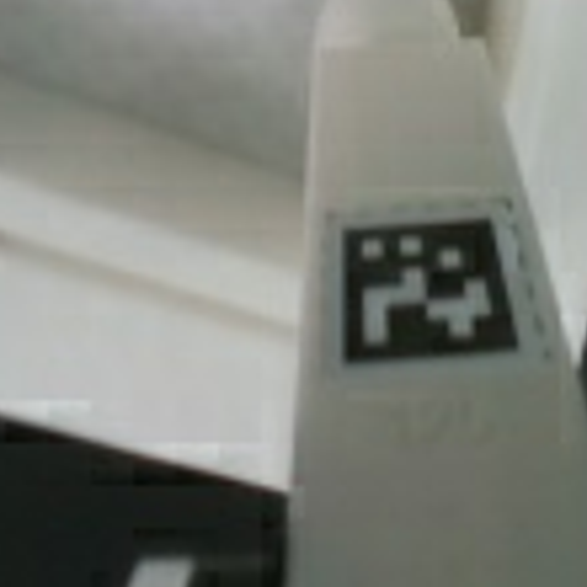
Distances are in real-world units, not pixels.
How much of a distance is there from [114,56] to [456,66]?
9.2 centimetres

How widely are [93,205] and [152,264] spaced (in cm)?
1.3

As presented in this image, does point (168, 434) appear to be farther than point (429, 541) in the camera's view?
Yes

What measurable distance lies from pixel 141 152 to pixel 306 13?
0.129ft

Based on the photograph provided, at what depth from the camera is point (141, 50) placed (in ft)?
0.615

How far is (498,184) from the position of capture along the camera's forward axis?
10.4cm

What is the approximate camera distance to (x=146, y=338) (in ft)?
0.581

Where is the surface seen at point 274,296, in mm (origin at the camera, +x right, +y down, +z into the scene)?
(-4, 0, 175)

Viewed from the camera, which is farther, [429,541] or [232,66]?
[232,66]

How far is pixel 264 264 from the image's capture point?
17.4 cm

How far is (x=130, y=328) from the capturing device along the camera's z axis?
176 millimetres

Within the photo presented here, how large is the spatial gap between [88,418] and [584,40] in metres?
0.109

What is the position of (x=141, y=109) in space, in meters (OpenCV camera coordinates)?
(-0.033, -0.023, 0.191)

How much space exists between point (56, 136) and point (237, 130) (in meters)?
0.038

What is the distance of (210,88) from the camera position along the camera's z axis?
19.0 cm

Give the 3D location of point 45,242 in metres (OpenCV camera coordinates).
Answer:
(-0.048, -0.006, 0.172)

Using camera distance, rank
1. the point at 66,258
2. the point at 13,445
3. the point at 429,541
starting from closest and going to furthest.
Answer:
the point at 429,541, the point at 66,258, the point at 13,445

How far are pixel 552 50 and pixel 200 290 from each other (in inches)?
2.97

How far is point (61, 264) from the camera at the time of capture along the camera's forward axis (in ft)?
0.569

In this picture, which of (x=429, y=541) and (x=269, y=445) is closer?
(x=429, y=541)

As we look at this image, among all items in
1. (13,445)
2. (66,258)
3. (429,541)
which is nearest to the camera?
(429,541)

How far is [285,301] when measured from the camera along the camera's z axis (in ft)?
0.576

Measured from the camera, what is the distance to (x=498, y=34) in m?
0.173
